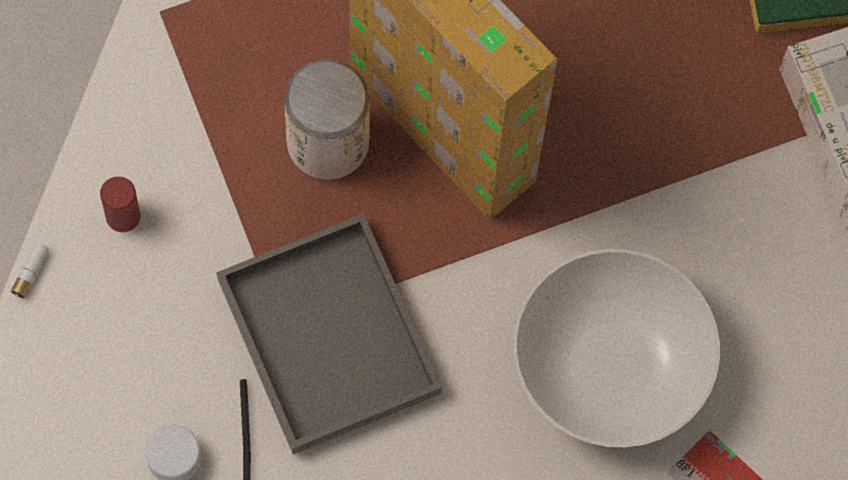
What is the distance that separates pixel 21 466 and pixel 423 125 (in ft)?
1.509

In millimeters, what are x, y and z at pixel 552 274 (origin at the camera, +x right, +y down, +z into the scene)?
(112, 30, 2446)

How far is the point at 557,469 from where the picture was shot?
2.444 meters

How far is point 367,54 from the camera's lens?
2472 millimetres

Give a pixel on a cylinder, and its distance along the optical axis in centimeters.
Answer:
[120,204], 244.8 centimeters

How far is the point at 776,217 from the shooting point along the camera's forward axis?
252.5cm

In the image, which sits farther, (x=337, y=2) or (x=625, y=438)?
(x=337, y=2)

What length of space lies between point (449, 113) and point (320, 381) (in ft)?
0.872

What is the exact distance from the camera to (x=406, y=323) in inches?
96.82

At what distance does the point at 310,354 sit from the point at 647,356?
0.297m

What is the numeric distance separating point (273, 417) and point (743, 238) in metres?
0.450

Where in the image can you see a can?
[327, 119]

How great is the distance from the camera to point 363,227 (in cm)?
248.7

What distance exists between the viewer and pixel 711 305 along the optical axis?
2.496 metres

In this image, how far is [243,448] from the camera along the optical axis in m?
2.438

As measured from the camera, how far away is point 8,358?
2465mm

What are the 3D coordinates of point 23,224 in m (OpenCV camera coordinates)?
(-0.462, -0.018, 3.243)
